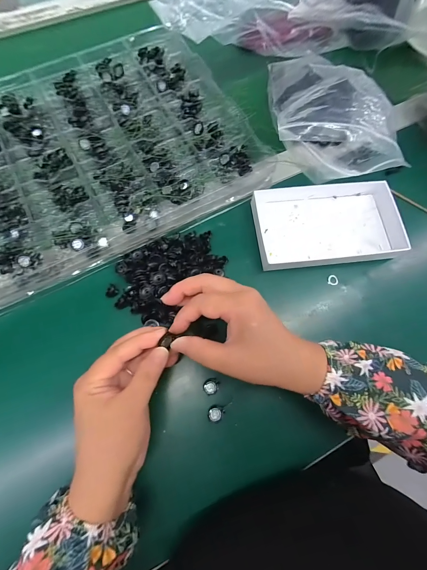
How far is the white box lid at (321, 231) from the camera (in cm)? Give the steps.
Opposite edges: (255, 231), (401, 217)
Real span ~ 18.8 cm
Apparent span = sqrt((401 - 255)**2 + (231 - 217)**2) = 147 px
Focal length ~ 260 px
Depth = focal length * real span / apparent span = 260 * 18.8 / 147 = 33.3 cm
